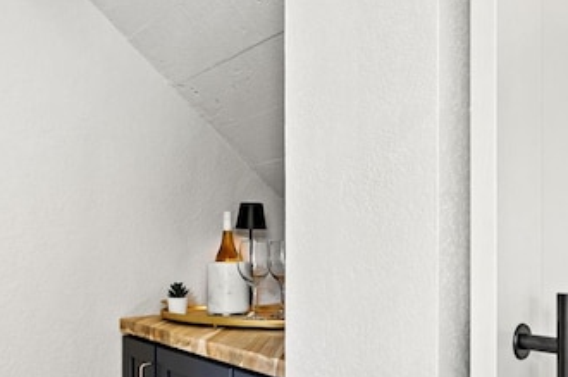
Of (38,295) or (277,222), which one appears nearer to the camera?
(38,295)

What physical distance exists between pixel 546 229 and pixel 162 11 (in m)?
1.29

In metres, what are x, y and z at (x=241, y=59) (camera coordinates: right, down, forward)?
(-0.11, -0.35, 1.73)

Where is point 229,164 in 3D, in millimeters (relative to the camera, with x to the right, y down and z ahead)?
(-185, -79, 2133)

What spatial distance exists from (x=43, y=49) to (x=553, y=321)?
1521 mm

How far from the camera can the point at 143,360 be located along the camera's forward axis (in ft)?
5.72

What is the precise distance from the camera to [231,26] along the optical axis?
5.39 feet

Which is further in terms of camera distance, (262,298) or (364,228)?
(262,298)

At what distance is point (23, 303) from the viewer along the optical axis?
1.67 meters

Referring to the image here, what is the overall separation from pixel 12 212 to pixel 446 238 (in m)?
1.35

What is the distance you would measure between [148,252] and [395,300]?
134cm

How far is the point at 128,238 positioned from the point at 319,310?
1.20 metres

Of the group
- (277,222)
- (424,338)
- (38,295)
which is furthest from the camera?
(277,222)

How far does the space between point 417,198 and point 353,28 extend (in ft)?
0.76

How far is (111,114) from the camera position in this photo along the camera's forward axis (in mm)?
1883

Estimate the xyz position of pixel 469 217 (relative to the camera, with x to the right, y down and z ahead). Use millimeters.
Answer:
(208, 34, 705)

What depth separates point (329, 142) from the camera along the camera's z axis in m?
0.80

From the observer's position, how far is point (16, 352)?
1643 mm

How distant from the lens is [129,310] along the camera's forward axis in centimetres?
188

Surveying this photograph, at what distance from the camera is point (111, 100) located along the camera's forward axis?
74.3 inches

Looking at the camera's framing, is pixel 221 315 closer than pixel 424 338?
No

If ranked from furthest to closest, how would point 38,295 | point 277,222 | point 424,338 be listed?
point 277,222 > point 38,295 > point 424,338

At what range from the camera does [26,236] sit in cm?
169
